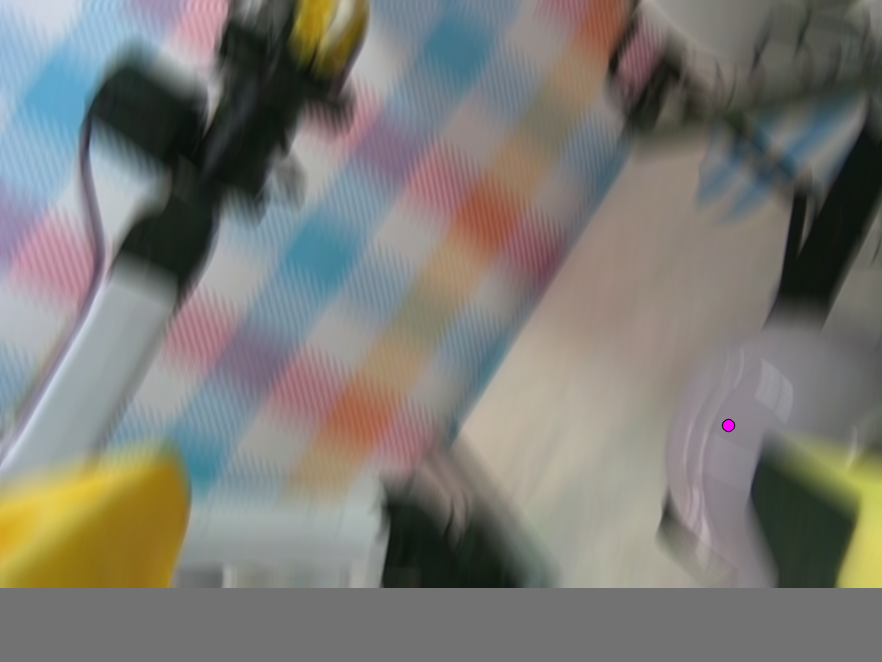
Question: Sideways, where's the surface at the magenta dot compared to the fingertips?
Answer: The left/right gap between the gripper fingers and the surface at the magenta dot measures 12.5 cm to the right.

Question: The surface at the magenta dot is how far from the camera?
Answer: The camera sees the surface at the magenta dot at a depth of 27.1 cm.

